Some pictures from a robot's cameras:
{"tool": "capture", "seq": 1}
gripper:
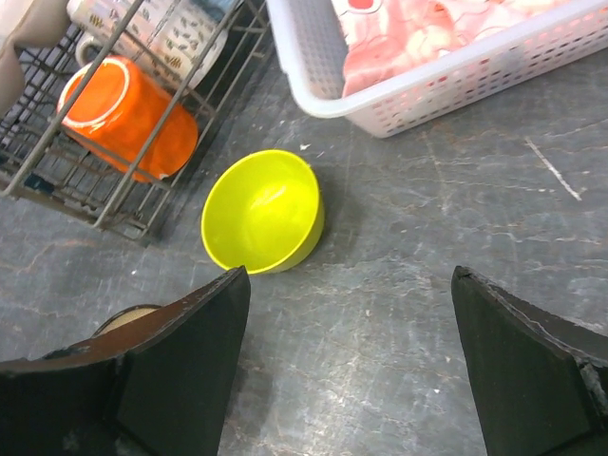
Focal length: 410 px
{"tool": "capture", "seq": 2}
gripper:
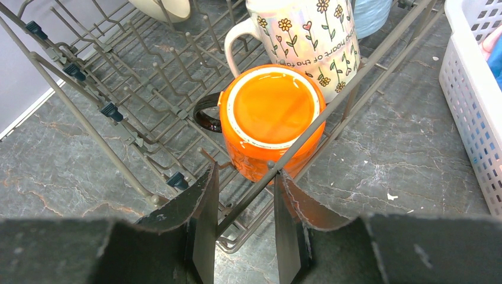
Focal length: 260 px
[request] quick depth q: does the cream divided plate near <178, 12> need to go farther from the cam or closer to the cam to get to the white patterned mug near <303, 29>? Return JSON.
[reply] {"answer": "closer"}
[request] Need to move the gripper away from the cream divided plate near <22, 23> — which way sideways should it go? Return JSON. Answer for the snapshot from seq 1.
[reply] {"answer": "right"}
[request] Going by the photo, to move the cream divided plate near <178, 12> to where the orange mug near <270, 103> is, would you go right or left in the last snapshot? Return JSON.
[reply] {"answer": "right"}
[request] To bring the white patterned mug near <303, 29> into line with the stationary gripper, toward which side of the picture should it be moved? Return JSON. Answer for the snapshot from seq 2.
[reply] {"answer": "left"}
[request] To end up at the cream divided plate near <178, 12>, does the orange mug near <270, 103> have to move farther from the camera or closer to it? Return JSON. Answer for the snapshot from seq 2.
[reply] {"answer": "farther"}
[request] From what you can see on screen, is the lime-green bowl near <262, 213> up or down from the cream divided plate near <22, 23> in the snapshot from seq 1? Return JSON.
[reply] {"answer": "down"}
